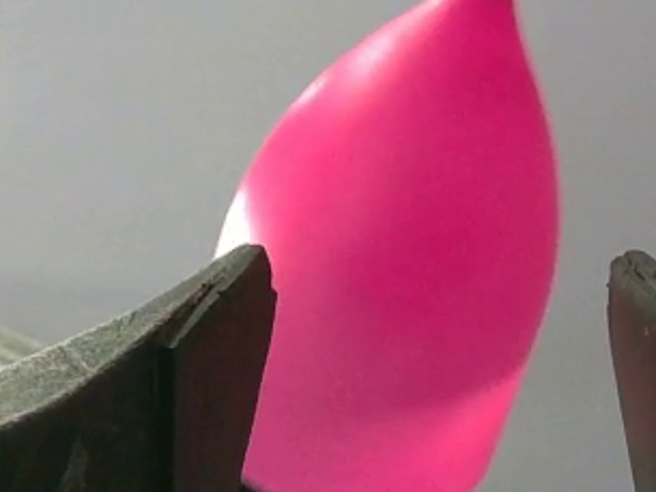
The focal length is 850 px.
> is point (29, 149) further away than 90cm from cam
No
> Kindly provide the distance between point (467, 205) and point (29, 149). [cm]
Roughly 58.1cm
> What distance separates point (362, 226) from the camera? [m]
Roughly 0.170m
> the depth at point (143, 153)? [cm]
Roughly 66.1cm
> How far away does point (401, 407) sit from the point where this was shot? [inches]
Roughly 7.0in
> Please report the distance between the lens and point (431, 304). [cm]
Roughly 17.4cm
